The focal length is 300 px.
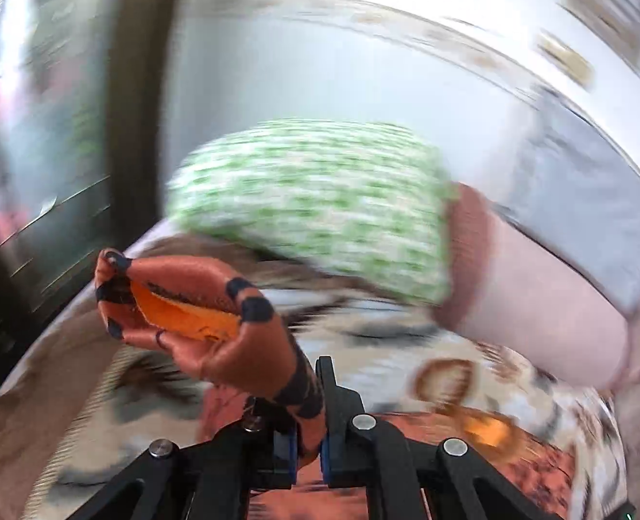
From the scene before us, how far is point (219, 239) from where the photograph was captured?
47.0 centimetres

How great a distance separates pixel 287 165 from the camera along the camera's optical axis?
49.9cm

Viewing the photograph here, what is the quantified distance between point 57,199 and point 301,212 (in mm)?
627

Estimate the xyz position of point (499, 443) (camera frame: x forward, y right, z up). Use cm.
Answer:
(33.8, 29.3, -27.8)

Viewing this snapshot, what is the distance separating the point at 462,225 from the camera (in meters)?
0.585

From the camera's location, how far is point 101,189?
657 millimetres

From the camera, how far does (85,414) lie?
226 millimetres

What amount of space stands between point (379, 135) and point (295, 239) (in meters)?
0.337

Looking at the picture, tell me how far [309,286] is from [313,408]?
39.5cm

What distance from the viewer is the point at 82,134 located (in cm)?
51.5

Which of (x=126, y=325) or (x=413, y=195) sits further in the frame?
(x=413, y=195)

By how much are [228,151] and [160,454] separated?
54.9 centimetres

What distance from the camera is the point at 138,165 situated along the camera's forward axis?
769mm

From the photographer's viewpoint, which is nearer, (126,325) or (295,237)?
(126,325)

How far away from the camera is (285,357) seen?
0.204 ft

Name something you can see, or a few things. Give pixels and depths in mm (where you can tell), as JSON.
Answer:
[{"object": "orange floral garment", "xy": [216, 328]}, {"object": "green patterned pillow", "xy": [313, 207], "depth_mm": 476}, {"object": "leaf-print blanket", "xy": [473, 367], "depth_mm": 475}]

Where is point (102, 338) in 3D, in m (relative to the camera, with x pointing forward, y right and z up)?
(0.307, -0.290, -0.098)

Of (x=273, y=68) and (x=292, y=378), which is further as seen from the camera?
(x=273, y=68)
